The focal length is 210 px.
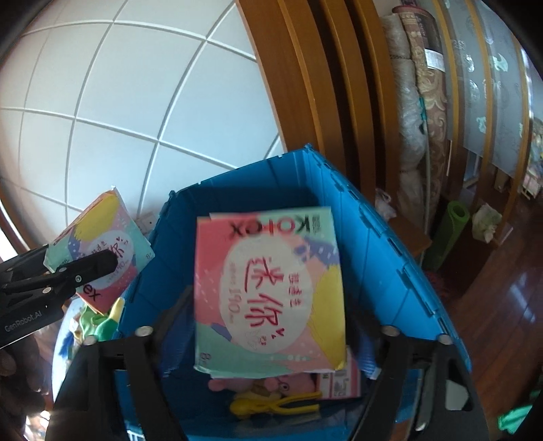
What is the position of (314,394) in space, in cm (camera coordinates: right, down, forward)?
(8.6, 30.0, 29.1)

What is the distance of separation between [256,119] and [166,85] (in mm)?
381

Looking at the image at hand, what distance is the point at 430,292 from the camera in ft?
0.501

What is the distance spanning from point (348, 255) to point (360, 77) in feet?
2.298

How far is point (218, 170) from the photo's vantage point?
81.9cm

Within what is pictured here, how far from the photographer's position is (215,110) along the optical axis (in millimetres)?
676

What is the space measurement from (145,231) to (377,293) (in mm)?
939

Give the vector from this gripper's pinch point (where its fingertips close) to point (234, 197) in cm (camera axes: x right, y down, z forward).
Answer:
(-9.6, -13.0, 46.2)

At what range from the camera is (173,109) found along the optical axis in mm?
624

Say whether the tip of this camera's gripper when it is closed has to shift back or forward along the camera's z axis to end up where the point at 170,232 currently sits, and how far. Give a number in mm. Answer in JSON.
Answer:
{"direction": "forward", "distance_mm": 296}

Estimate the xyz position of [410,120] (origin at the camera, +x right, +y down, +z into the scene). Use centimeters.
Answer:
(65.9, -50.4, 70.5)

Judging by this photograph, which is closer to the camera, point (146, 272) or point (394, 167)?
point (146, 272)

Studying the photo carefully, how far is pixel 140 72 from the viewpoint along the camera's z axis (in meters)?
0.493

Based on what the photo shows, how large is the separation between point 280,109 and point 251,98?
0.453ft

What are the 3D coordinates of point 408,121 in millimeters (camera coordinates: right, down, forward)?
(647, -497, 707)

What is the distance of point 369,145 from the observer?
2.532ft

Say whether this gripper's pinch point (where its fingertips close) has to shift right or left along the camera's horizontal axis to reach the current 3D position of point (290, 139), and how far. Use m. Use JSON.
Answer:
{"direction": "right", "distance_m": 0.083}

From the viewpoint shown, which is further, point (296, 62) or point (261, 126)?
point (261, 126)

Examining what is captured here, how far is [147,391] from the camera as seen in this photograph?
0.138ft

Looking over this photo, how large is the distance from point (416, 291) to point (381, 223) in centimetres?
9.7

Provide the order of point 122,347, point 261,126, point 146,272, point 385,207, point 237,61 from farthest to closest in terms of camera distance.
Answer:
1. point 385,207
2. point 261,126
3. point 237,61
4. point 146,272
5. point 122,347

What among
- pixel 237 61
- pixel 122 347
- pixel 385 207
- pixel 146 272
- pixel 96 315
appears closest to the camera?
pixel 122 347

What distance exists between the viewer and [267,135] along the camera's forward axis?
792mm

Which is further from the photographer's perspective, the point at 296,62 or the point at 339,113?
the point at 339,113

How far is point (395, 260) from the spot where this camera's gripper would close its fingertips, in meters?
0.161

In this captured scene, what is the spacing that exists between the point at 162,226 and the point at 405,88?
3.588 feet

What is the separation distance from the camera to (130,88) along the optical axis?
513 millimetres
